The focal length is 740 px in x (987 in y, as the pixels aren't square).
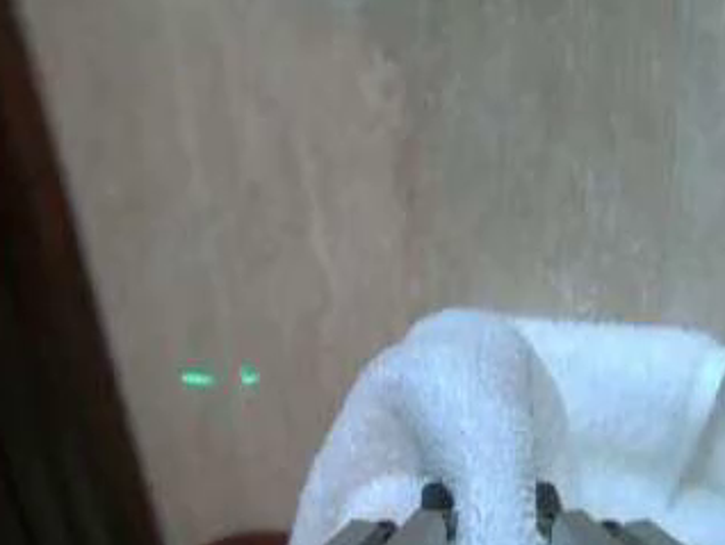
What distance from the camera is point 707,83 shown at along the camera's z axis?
0.242 meters

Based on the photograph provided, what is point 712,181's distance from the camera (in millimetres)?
254

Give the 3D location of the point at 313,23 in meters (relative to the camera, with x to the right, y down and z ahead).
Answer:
(-0.017, -0.067, 0.268)

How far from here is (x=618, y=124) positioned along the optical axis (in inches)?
10.02

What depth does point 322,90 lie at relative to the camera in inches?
10.93

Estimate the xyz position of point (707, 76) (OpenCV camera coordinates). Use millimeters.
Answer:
(119, -51, 241)

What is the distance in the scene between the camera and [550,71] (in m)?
0.254

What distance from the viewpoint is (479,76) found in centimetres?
26.1

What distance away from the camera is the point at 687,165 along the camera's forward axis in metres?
0.254

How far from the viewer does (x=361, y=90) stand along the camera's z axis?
0.899 feet

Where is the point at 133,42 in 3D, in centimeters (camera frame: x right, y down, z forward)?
(-8.5, -6.5, 28.8)

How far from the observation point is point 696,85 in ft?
0.798
